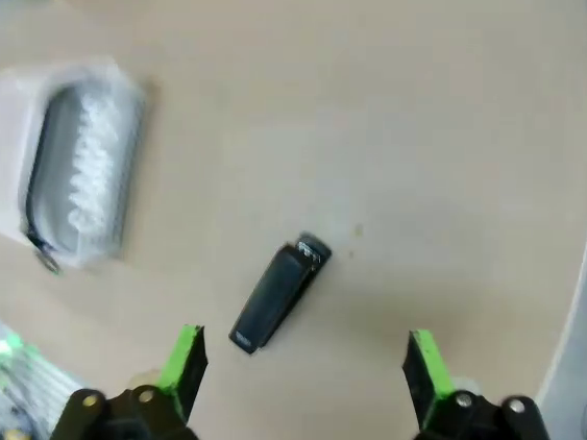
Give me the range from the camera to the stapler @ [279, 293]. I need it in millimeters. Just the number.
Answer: 292
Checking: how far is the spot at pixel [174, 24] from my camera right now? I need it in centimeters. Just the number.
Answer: 39.0
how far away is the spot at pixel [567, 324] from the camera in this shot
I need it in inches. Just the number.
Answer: 11.0
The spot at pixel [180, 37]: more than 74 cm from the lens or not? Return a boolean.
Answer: false
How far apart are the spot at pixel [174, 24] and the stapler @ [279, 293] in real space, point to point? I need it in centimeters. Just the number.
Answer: 33.2
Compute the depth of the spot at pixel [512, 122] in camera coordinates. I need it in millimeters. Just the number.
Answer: 292
